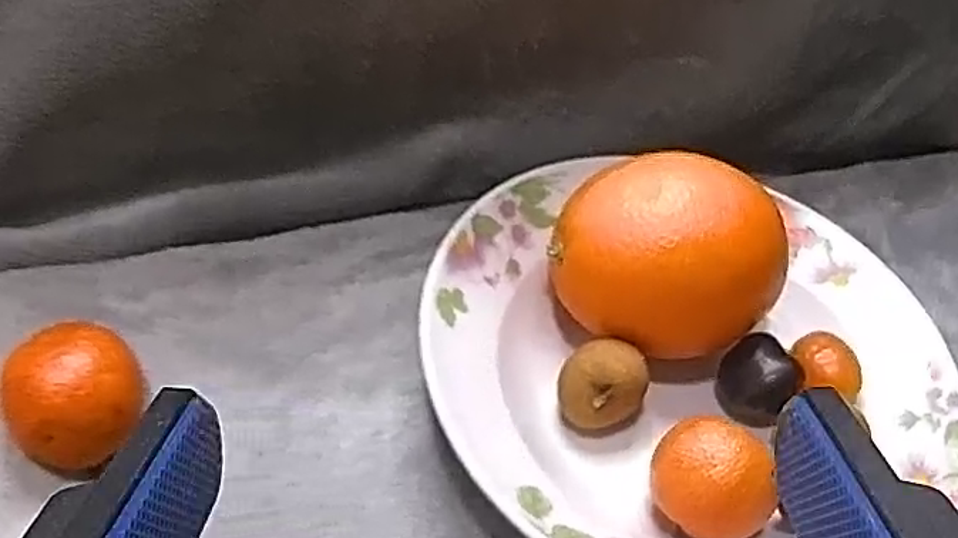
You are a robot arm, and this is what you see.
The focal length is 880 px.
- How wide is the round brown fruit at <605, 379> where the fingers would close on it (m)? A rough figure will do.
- approximately 0.03 m
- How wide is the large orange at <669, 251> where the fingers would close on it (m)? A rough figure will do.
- approximately 0.07 m
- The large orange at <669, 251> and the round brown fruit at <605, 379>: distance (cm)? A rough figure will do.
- approximately 4 cm
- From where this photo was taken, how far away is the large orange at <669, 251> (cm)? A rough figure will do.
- approximately 25 cm
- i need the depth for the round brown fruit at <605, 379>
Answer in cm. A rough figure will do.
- approximately 24 cm
